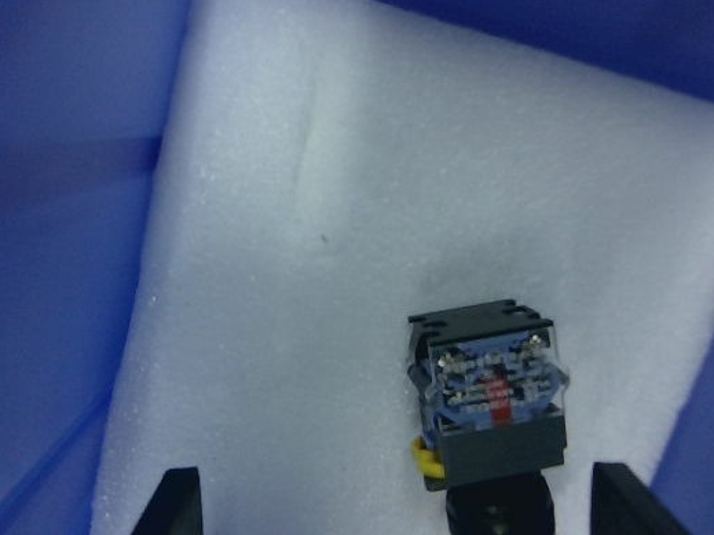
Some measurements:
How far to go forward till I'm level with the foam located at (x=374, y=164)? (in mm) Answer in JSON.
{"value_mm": 46}
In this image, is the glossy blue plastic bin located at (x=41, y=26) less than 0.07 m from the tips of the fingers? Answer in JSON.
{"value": false}
